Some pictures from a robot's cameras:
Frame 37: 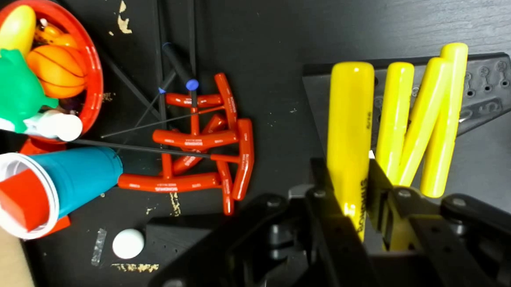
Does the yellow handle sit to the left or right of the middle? right
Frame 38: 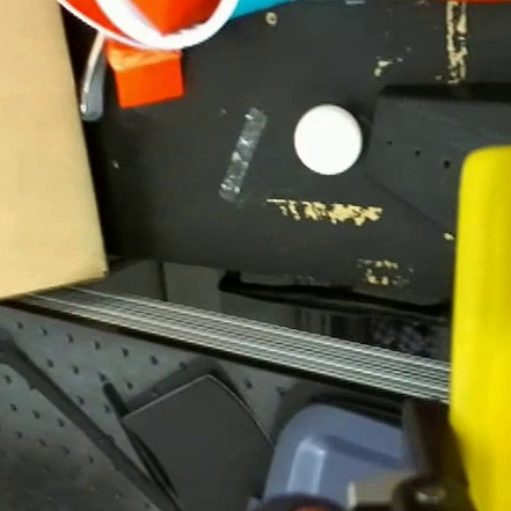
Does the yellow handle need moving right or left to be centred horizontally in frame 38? left
